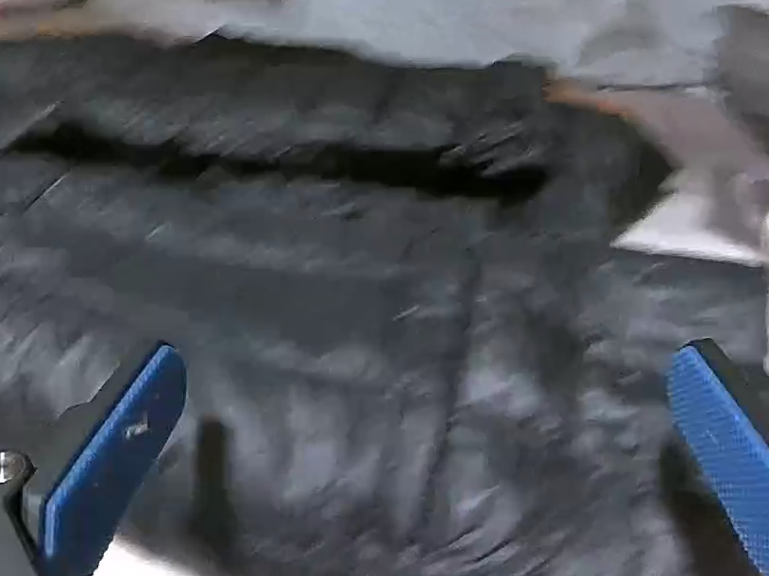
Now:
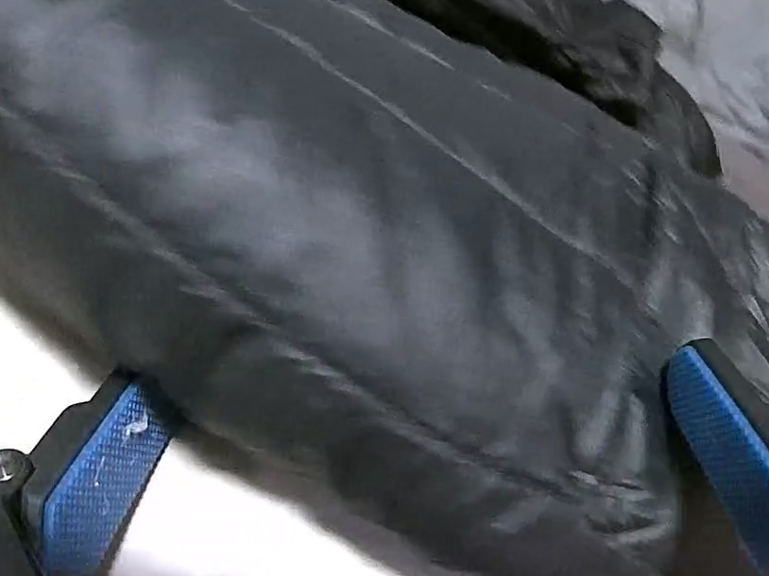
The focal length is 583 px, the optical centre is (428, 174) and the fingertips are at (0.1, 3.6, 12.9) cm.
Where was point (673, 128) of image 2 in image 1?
[585, 166]
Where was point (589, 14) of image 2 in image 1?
[483, 86]
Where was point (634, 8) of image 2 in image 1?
[516, 62]
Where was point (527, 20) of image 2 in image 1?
[407, 140]
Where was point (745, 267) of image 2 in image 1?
[601, 315]
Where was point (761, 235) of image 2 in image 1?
[621, 273]
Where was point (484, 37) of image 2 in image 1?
[375, 170]
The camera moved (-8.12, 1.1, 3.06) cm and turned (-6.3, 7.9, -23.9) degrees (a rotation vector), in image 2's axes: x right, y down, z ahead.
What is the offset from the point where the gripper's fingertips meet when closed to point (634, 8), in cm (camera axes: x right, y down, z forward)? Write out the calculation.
Match in image 1: (516, 62)
Lens distortion: too large to triangulate
Estimated depth: about 31.9 cm
Right of the camera: about 12.1 cm
Down from the camera: about -9.7 cm
From the fingertips = (right, down, depth) - fingertips = (12.1, -9.7, 31.9) - (0.1, 3.6, 12.9) = (12.0, -13.3, 19.0) cm
Would closing now pinch that exact spot? no
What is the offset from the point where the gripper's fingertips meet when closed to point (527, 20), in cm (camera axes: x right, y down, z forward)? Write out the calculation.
Match in image 1: (407, 140)
Lens distortion: small
With the camera's turn undone = (407, 140) rotated by (6.3, -7.9, 23.9) degrees = (357, 53)
Shift in x = 357 - 527 = -170 px
Pixels from centre = 357 - 428 = -71 px
Depth = (focal length * move right - pixels from centre * move ahead) / shift = (583 * (-8.12) - (-71) * 3.06) / (-170) = (-4733.96 - (-217.26)) / (-170) = -4516.7 / (-170) = 26.6 cm
Right of the camera: about 4.7 cm
Down from the camera: about -7.2 cm
From the fingertips = (right, down, depth) - fingertips = (4.7, -7.2, 26.6) - (0.1, 3.6, 12.9) = (4.6, -10.8, 13.7) cm
Would closing now pinch that exact spot? no
